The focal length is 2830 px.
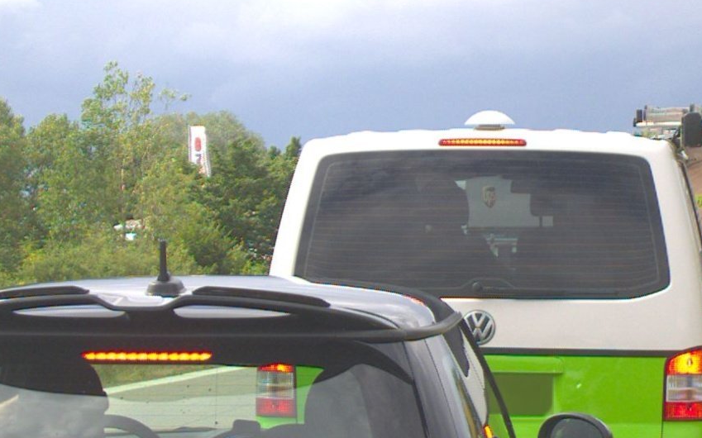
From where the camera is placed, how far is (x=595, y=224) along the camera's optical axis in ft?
36.0

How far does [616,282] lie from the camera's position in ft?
35.8

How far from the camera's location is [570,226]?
35.3 feet

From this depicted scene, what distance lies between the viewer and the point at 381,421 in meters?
5.33

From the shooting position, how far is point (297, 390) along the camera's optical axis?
534cm

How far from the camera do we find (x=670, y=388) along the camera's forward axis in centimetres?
1073

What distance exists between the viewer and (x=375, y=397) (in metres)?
5.32

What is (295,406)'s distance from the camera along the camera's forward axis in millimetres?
5352

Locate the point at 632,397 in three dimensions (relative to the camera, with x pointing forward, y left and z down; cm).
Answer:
(1074, -107, 67)

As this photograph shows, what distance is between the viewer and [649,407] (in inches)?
423

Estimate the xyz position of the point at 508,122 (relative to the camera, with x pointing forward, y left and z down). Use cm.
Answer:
(1125, -63, -38)
